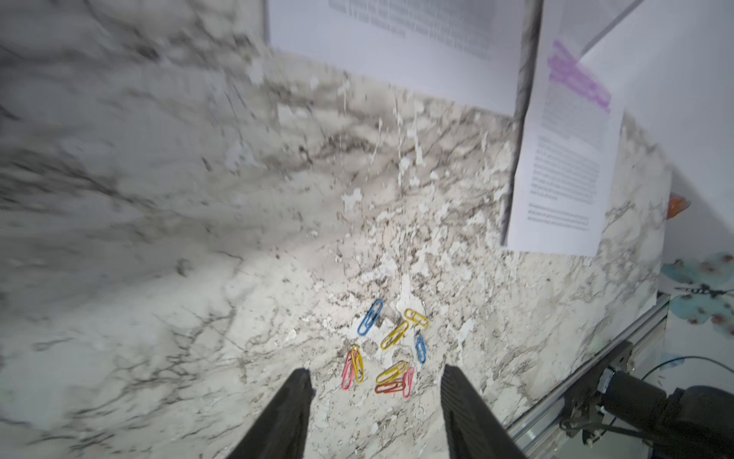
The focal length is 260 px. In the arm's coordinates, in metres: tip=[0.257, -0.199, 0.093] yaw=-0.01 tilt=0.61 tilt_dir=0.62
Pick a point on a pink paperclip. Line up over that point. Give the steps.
Pink paperclip: at (348, 375)
Going straight down, the gripper lands at: (308, 304)
Offset right in the picture ~ 0.028 m
Offset up in the picture ~ -0.057 m
Picture right, in the arm's axes = (cos(yaw), sin(yaw)) = (cos(-0.01), sin(-0.01)) = (1.000, -0.010)
Picture up, in the arm's axes = (-sin(yaw), cos(yaw)) = (0.010, 1.000)
Move = offset right * picture right + offset up * picture up = 0.028 * (1.000, -0.010) + (-0.057) * (0.010, 1.000) = (0.027, -0.057) m
Goal = tip + move = (0.257, -0.199) + (0.027, -0.057) = (0.284, -0.256) m
Distance to move = sqrt(0.027**2 + (-0.057)**2) = 0.063 m
Already lined up (within 0.02 m)? 0.063 >= 0.02, so no
